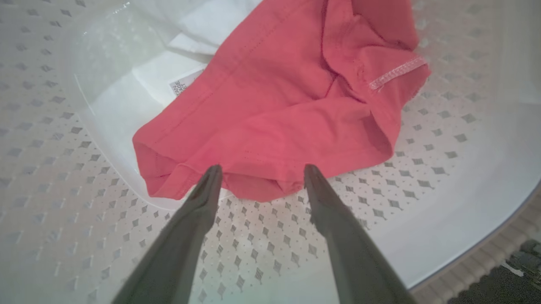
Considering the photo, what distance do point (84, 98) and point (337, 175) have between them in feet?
0.76

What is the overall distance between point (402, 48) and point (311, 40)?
6.6 centimetres

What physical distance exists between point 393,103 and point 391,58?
1.32 inches

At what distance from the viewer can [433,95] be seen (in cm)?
13.8

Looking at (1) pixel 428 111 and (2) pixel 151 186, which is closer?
(1) pixel 428 111

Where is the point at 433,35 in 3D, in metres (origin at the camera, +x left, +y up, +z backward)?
(-0.104, 0.070, -0.125)

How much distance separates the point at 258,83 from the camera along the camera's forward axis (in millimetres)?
171

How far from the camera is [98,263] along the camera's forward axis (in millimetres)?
141

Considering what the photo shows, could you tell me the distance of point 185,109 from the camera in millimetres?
177

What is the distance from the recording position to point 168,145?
18.1cm

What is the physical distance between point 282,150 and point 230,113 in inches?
2.17

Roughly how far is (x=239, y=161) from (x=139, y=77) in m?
0.12

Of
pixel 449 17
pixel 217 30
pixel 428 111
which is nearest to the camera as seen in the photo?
pixel 449 17

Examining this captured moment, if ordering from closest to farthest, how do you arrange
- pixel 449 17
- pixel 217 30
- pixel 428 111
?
pixel 449 17 → pixel 428 111 → pixel 217 30

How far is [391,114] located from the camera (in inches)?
6.26

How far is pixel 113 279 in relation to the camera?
0.14m

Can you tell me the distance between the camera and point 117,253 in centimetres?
15.6

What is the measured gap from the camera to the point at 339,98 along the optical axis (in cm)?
16.5

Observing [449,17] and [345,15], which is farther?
[345,15]

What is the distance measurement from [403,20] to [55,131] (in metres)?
0.27

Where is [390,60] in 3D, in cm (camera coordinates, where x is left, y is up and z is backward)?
(-9.0, 6.3, -14.9)

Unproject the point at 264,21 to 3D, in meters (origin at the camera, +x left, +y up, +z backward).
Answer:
(0.003, 0.092, -0.151)

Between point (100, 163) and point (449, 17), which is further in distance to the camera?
point (100, 163)
